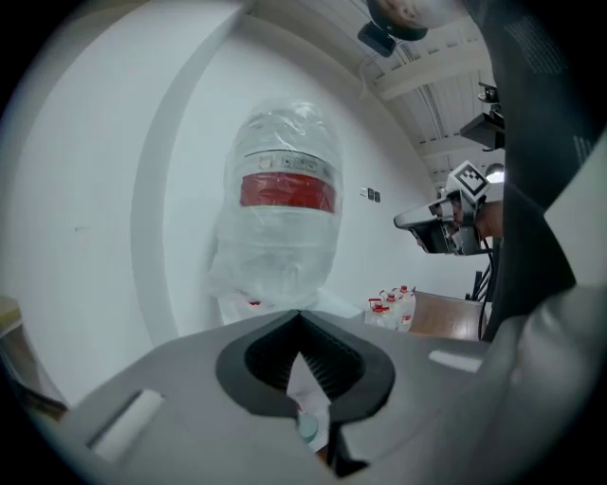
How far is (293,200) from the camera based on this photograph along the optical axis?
0.24m

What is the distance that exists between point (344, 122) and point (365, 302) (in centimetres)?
167.0

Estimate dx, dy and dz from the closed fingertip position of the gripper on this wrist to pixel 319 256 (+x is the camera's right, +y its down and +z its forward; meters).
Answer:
(0.020, -0.026, 0.166)

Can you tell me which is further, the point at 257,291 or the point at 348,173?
the point at 348,173

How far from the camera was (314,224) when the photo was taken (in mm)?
256

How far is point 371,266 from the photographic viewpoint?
124.1 centimetres

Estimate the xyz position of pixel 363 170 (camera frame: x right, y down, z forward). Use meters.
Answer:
(0.546, -0.671, 1.186)

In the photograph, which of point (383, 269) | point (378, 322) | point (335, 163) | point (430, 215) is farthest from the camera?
point (383, 269)

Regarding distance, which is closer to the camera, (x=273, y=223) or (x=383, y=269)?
(x=273, y=223)

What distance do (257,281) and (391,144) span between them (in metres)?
2.36

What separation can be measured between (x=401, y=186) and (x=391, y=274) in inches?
48.21

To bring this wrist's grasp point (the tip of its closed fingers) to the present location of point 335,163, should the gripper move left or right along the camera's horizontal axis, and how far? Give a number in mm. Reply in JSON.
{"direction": "right", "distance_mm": 57}

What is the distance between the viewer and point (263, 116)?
224 millimetres

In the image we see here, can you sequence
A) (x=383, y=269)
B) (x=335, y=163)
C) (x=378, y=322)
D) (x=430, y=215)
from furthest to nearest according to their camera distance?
(x=383, y=269)
(x=378, y=322)
(x=335, y=163)
(x=430, y=215)

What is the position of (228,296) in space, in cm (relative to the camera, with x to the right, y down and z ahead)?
(-16.2, 11.6, 27.1)

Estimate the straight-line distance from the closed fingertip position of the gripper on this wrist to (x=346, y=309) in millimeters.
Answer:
257

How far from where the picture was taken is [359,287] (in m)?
1.14

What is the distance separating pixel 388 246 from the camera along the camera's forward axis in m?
1.43

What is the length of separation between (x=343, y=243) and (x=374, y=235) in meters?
0.45

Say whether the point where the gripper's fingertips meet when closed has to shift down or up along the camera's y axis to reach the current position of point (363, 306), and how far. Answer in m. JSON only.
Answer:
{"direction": "down", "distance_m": 0.535}

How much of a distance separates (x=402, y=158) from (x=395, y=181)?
695 mm

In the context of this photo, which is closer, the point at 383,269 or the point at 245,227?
the point at 245,227

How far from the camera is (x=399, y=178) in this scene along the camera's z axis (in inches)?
65.52

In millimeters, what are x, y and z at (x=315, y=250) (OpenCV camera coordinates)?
(20, 15, 266)

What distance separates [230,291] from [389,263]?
162.4 cm

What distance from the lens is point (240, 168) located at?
246 mm

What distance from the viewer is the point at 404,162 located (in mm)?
1828
